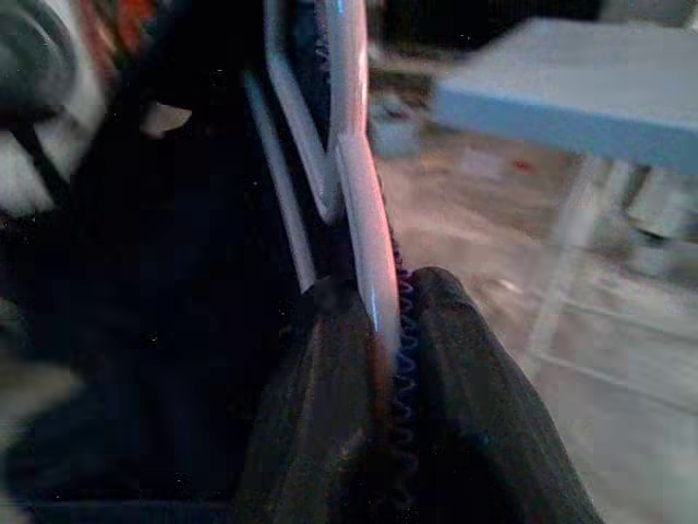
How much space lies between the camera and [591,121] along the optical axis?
1.458ft

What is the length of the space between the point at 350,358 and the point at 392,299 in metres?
0.014

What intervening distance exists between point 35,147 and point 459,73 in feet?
2.569

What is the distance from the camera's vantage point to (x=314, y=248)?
0.111 metres

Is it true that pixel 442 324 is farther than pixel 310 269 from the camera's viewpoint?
No

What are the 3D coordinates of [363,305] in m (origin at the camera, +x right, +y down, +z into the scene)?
(0.002, 0.008, 0.072)

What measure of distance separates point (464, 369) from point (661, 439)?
1127 mm

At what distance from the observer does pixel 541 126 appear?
468 mm

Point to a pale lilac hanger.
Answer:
(354,197)

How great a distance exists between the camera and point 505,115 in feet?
1.577

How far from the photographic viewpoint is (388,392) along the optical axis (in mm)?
65

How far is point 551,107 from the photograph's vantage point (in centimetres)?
45.6

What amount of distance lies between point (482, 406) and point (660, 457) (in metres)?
1.100

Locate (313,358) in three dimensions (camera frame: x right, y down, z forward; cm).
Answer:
(-0.5, 1.4, 6.3)

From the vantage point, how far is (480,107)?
0.489 m

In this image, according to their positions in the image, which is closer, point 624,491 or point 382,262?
point 382,262

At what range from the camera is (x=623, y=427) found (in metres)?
0.940
